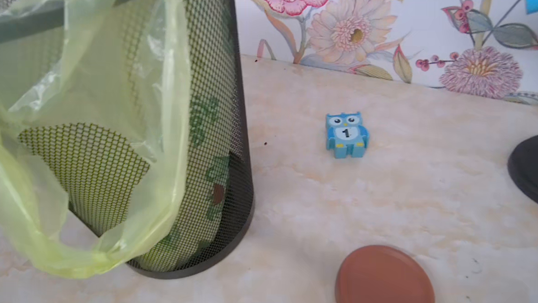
true width of the blue owl toy (cm) = 5.5
